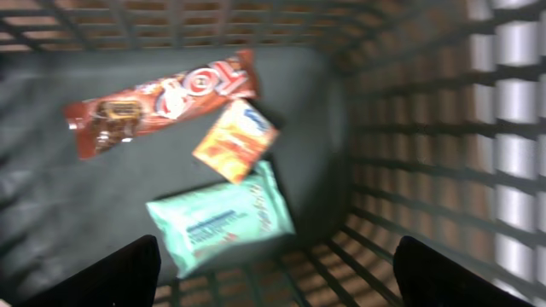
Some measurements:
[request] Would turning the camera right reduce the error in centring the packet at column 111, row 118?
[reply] no
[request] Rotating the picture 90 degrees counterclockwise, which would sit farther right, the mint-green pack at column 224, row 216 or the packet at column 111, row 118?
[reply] the mint-green pack
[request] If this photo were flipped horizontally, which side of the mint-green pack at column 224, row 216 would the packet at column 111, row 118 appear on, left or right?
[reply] right
